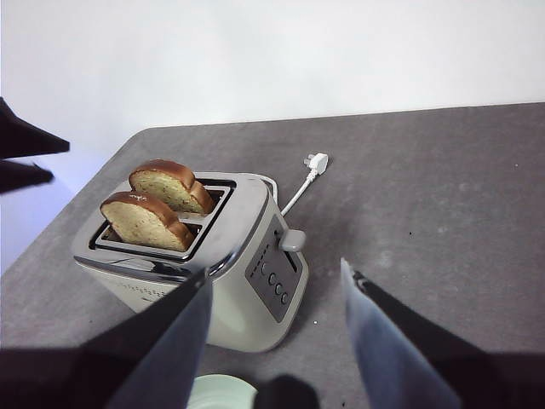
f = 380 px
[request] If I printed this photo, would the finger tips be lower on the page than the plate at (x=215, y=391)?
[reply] no
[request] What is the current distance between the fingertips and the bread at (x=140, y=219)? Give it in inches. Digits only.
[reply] 13.1
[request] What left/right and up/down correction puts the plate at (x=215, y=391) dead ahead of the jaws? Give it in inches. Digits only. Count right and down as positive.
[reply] (-3.0, 12.3)
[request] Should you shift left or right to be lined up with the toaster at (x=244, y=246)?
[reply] left
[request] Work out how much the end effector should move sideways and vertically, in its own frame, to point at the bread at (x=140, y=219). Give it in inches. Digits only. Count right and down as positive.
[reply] (-6.0, 3.9)
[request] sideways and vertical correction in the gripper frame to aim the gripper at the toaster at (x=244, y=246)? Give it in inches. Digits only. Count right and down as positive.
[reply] (-1.3, 4.3)
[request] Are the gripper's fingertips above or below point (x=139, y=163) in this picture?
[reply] below
